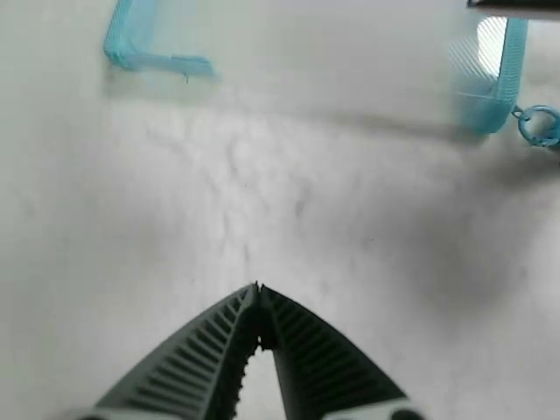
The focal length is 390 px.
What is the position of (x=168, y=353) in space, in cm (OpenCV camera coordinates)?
(-2.7, 3.4, 9.5)

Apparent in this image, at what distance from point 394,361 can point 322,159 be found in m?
0.113

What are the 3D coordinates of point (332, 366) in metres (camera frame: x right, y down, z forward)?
(0.012, 0.036, 0.093)

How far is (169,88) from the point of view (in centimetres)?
22.7

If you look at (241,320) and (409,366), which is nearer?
(241,320)

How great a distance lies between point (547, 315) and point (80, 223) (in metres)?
0.258

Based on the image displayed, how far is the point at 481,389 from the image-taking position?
7.91 inches

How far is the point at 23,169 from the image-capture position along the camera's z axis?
0.243m

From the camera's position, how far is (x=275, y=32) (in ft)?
0.710

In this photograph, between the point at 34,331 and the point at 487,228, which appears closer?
the point at 487,228

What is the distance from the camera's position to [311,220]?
0.703ft

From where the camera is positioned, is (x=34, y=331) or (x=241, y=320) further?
(x=34, y=331)

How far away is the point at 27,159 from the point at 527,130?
0.920 feet

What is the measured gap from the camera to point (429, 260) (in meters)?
0.205

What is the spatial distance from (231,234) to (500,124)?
150 millimetres

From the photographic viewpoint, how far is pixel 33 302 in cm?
24.1

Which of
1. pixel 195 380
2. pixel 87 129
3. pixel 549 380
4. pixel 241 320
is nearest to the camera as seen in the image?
pixel 195 380

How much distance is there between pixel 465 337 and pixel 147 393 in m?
0.173

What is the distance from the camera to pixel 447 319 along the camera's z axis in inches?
8.02

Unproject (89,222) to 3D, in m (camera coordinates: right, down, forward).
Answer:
(-0.112, 0.006, 0.235)

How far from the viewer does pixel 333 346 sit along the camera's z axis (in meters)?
0.098

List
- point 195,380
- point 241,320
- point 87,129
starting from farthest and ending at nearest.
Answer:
point 87,129, point 241,320, point 195,380

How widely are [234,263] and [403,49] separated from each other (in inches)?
5.70
